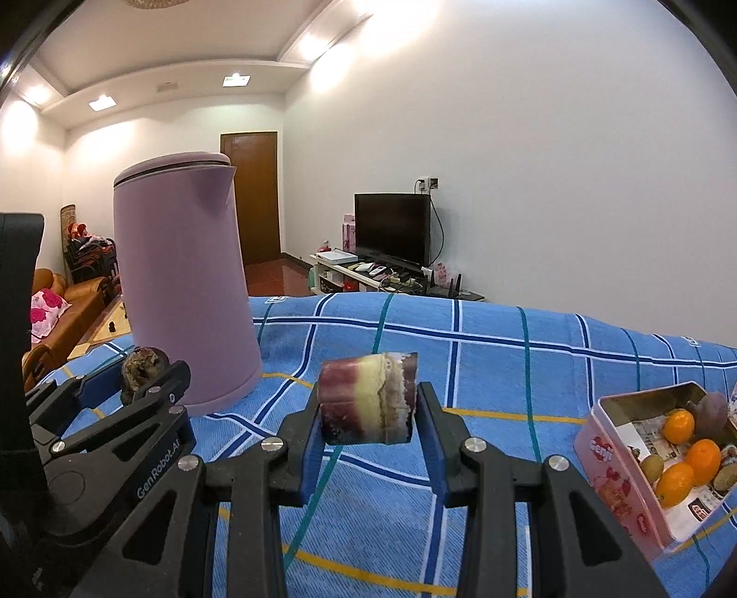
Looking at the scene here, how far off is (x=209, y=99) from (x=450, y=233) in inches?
161.70

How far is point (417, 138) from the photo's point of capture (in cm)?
169.0

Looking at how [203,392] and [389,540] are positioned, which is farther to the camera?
[203,392]

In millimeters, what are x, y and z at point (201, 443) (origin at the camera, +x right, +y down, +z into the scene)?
(-140, 117, 185)

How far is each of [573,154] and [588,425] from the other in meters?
1.29

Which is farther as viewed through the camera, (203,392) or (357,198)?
(357,198)

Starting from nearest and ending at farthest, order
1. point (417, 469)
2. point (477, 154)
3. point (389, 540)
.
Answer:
point (389, 540) < point (417, 469) < point (477, 154)

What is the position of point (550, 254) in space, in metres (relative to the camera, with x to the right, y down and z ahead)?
(0.854, -0.220, 1.137)

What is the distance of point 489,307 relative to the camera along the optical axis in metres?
0.30

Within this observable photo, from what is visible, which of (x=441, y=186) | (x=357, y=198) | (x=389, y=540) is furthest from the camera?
(x=357, y=198)

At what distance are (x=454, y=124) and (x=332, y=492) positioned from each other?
71.06 inches

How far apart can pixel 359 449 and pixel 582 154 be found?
1393mm

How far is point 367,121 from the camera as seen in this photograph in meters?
2.09

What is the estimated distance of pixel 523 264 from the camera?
127.7 cm

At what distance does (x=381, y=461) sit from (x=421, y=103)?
2.03 metres

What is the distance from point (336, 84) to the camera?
2352mm

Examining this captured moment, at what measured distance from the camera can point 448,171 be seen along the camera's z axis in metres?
1.55

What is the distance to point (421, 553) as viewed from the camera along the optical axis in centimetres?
11.2

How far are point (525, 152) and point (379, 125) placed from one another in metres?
1.27

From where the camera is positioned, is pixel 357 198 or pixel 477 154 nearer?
pixel 477 154

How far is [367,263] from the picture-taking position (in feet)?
6.91

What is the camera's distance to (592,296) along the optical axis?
98.4cm

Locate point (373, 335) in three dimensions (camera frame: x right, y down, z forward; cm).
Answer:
(0.5, 3.8, 29.6)
